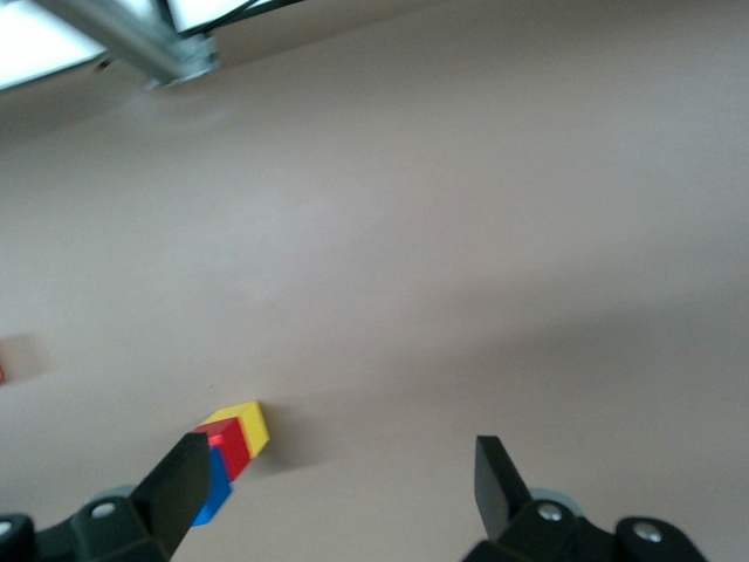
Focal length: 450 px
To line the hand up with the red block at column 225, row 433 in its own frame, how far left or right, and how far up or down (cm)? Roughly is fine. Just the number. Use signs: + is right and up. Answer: [-13, -12]
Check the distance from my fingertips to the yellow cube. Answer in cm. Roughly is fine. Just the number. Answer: 37
